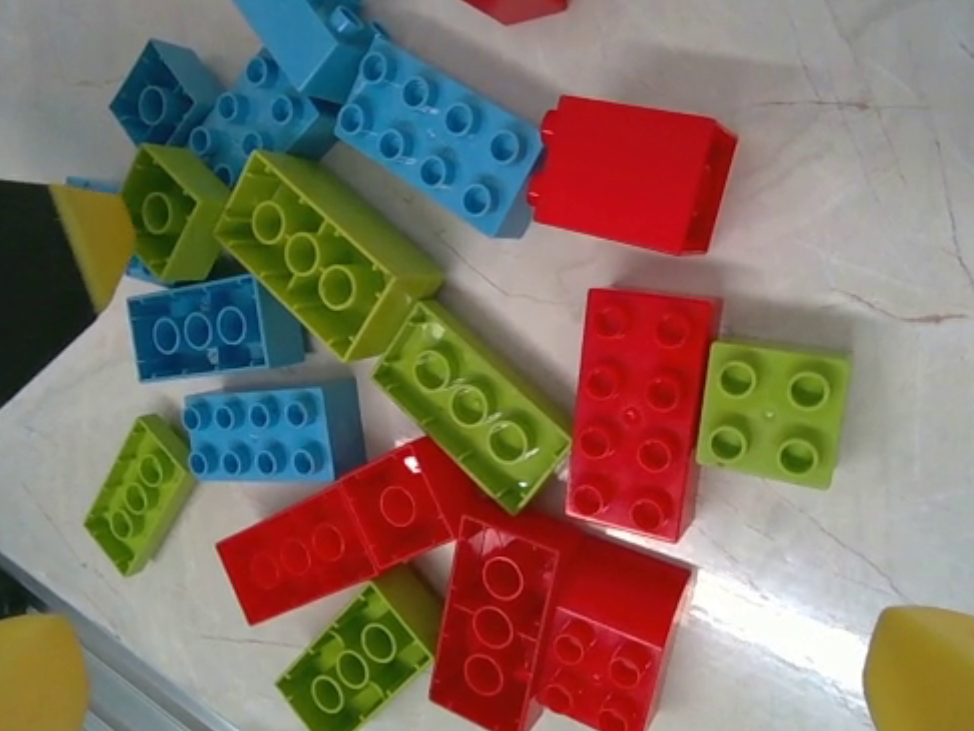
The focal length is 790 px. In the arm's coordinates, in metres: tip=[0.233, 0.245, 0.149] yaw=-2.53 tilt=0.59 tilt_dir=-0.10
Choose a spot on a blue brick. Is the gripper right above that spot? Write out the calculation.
Blue brick: at (413, 121)
Spot straight below the gripper: (685, 455)
Gap right in the picture ≈ -0.077 m
Gap up in the picture ≈ 0.091 m
Picture right, in the arm's axes = (cos(yaw), sin(yaw)) = (cos(-2.53), sin(-2.53)) = (-0.819, -0.574)
Picture up, in the arm's axes = (-sin(yaw), cos(yaw)) = (0.574, -0.819)
Move = gap right × picture right + gap up × picture up = -0.077 × (-0.819, -0.574) + 0.091 × (0.574, -0.819) = (0.115, -0.030) m
New position = tip + move = (0.233, 0.245) + (0.115, -0.030) = (0.348, 0.215) m
Length of the move = √(0.115² + (-0.030)²) = 0.119 m
Lined up (within 0.02 m)? 0.119 ≥ 0.02, so no
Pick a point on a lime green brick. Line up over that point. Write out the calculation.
Lime green brick: at (774, 397)
Spot straight below the gripper: (685, 455)
Gap right in the picture ≈ 0.021 m
Gap up in the picture ≈ 0.016 m
Picture right, in the arm's axes = (cos(yaw), sin(yaw)) = (cos(-2.53), sin(-2.53)) = (-0.819, -0.574)
Picture up, in the arm's axes = (-sin(yaw), cos(yaw)) = (0.574, -0.819)
Move = gap right × picture right + gap up × picture up = 0.021 × (-0.819, -0.574) + 0.016 × (0.574, -0.819) = (-0.008, -0.025) m
New position = tip + move = (0.233, 0.245) + (-0.008, -0.025) = (0.225, 0.220) m
Length of the move = √((-0.008)² + (-0.025)²) = 0.026 m
Lined up before moving (within 0.02 m)? 0.026 ≥ 0.02, so no
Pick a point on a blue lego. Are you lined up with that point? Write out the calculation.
Blue lego: at (225, 323)
Spot straight below the gripper: (685, 455)
Gap right in the picture ≈ -0.154 m
Gap up in the picture ≈ 0.032 m
Picture right, in the arm's axes = (cos(yaw), sin(yaw)) = (cos(-2.53), sin(-2.53)) = (-0.819, -0.574)
Picture up, in the arm's axes = (-sin(yaw), cos(yaw)) = (0.574, -0.819)
Move = gap right × picture right + gap up × picture up = -0.154 × (-0.819, -0.574) + 0.032 × (0.574, -0.819) = (0.144, 0.062) m
New position = tip + move = (0.233, 0.245) + (0.144, 0.062) = (0.377, 0.307) m
Length of the move = √(0.144² + 0.062²) = 0.157 m
Lined up (within 0.02 m)? 0.157 ≥ 0.02, so no
